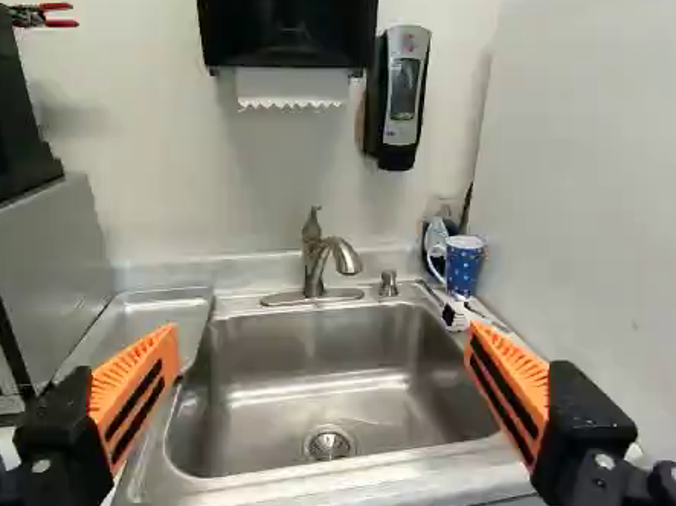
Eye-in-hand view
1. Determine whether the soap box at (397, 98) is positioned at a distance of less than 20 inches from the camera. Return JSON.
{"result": false}
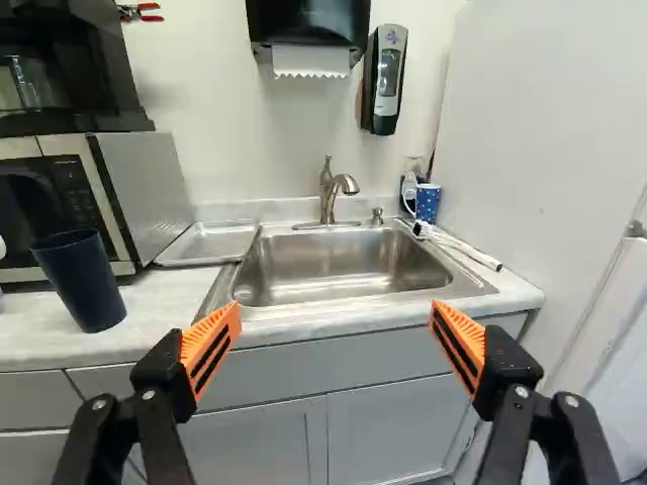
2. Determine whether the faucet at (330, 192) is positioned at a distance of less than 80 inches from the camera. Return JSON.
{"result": true}
